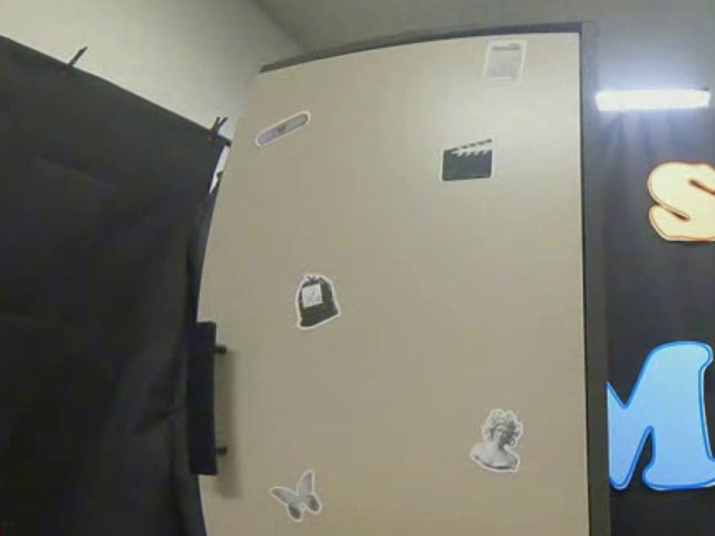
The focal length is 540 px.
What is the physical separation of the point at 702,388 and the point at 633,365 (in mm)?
140

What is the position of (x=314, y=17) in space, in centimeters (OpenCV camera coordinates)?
(-37.9, -145.1, 248.9)

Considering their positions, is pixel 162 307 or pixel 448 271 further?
pixel 162 307

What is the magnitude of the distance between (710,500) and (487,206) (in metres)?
0.739

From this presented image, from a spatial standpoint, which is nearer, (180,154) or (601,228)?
(601,228)

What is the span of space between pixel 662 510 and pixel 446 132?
2.562 feet

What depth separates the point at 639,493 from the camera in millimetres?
730

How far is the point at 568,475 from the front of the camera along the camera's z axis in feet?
1.050

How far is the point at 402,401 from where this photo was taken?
14.65 inches

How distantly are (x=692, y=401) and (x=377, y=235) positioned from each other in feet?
2.322

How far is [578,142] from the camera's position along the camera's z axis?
16.07 inches

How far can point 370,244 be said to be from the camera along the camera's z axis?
0.426 meters

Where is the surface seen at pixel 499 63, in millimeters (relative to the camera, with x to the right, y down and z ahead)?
(107, -217, 450)

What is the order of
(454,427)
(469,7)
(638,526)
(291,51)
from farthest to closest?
(291,51), (469,7), (638,526), (454,427)

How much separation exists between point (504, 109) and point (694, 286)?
27.82 inches

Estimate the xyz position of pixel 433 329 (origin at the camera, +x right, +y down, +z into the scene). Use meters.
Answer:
(0.055, 0.050, 0.381)

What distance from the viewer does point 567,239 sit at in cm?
37.9

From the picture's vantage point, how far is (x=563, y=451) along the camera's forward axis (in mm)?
327

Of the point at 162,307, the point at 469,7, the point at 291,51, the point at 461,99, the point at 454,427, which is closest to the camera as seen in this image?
the point at 454,427

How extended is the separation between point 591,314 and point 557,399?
0.253 ft

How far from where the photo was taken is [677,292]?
2.881 ft

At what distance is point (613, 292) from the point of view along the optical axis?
0.937 m
